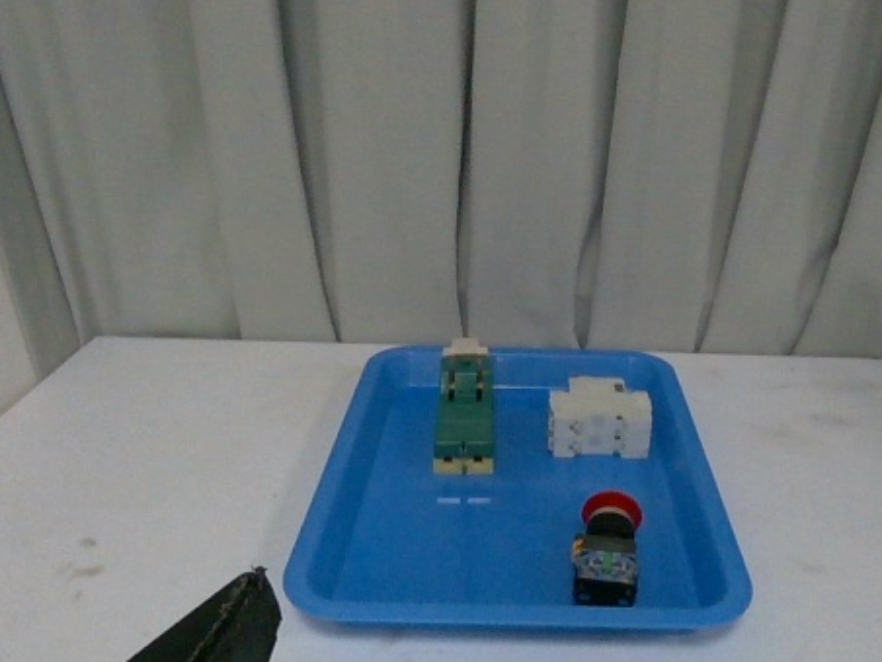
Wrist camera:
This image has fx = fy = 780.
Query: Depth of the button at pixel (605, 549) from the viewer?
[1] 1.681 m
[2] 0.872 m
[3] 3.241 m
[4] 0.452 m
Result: [4]
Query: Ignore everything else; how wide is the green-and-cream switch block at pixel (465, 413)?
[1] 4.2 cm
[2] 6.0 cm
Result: [1]
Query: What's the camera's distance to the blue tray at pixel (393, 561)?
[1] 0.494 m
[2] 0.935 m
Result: [1]
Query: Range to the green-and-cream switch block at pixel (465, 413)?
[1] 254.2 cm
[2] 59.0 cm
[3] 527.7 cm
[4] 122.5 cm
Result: [2]
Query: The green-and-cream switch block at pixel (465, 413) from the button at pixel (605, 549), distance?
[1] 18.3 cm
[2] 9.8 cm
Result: [1]
